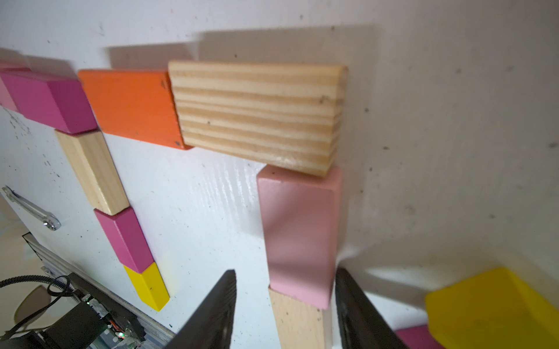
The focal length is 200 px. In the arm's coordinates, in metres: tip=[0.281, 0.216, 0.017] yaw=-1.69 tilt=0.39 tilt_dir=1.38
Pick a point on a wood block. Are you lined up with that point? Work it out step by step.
Wood block: at (263, 113)
Spot straight below the gripper: (284, 283)
Gap right in the picture ~ -0.005 m
Gap up in the picture ~ 0.076 m
Picture right, in the arm's axes = (cos(yaw), sin(yaw)) = (cos(-1.69), sin(-1.69)) = (-0.119, -0.993)
Picture up, in the arm's axes = (-sin(yaw), cos(yaw)) = (0.993, -0.119)
Move = gap right * picture right + gap up * picture up = -0.005 * (-0.119, -0.993) + 0.076 * (0.993, -0.119) = (0.076, -0.004) m
Goal = tip + move = (0.281, 0.216) + (0.076, -0.004) = (0.357, 0.212) m
Length of the move = sqrt(0.076**2 + (-0.004)**2) = 0.076 m
Lined up (within 0.02 m)? 0.076 >= 0.02, so no
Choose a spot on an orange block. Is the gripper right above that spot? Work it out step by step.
Orange block: at (129, 96)
Spot straight below the gripper: (284, 283)
Gap right in the picture ~ -0.069 m
Gap up in the picture ~ 0.078 m
Picture right, in the arm's axes = (cos(yaw), sin(yaw)) = (cos(-1.69), sin(-1.69)) = (-0.119, -0.993)
Picture up, in the arm's axes = (-sin(yaw), cos(yaw)) = (0.993, -0.119)
Move = gap right * picture right + gap up * picture up = -0.069 * (-0.119, -0.993) + 0.078 * (0.993, -0.119) = (0.086, 0.059) m
Goal = tip + move = (0.281, 0.216) + (0.086, 0.059) = (0.367, 0.275) m
Length of the move = sqrt(0.086**2 + 0.059**2) = 0.104 m
Lined up (within 0.02 m)? 0.104 >= 0.02, so no
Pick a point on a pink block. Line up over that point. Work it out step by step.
Pink block: at (300, 198)
Spot straight below the gripper: (284, 283)
Gap right in the picture ~ 0.008 m
Gap up in the picture ~ 0.051 m
Picture right, in the arm's axes = (cos(yaw), sin(yaw)) = (cos(-1.69), sin(-1.69)) = (-0.119, -0.993)
Picture up, in the arm's axes = (-sin(yaw), cos(yaw)) = (0.993, -0.119)
Move = gap right * picture right + gap up * picture up = 0.008 * (-0.119, -0.993) + 0.051 * (0.993, -0.119) = (0.050, -0.014) m
Goal = tip + move = (0.281, 0.216) + (0.050, -0.014) = (0.331, 0.202) m
Length of the move = sqrt(0.050**2 + (-0.014)**2) = 0.052 m
Already lined up (within 0.02 m)? 0.052 >= 0.02, so no
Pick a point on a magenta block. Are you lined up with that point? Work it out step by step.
Magenta block: at (55, 93)
Spot straight below the gripper: (284, 283)
Gap right in the picture ~ -0.135 m
Gap up in the picture ~ 0.076 m
Picture right, in the arm's axes = (cos(yaw), sin(yaw)) = (cos(-1.69), sin(-1.69)) = (-0.119, -0.993)
Picture up, in the arm's axes = (-sin(yaw), cos(yaw)) = (0.993, -0.119)
Move = gap right * picture right + gap up * picture up = -0.135 * (-0.119, -0.993) + 0.076 * (0.993, -0.119) = (0.092, 0.125) m
Goal = tip + move = (0.281, 0.216) + (0.092, 0.125) = (0.373, 0.341) m
Length of the move = sqrt(0.092**2 + 0.125**2) = 0.155 m
Lined up (within 0.02 m)? 0.155 >= 0.02, so no
